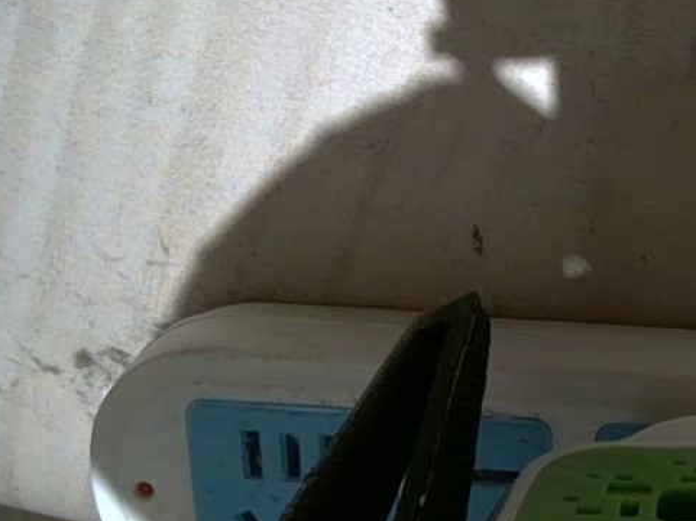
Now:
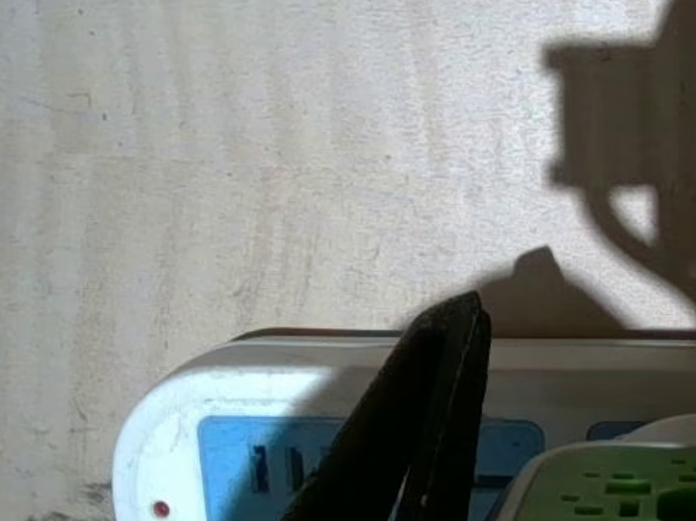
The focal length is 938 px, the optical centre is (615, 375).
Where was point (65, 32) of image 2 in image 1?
out of view
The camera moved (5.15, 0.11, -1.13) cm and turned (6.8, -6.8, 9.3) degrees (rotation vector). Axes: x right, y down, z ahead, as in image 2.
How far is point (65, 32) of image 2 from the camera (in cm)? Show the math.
In image 1: out of view, so can't triangulate
Depth ~ 19.2 cm
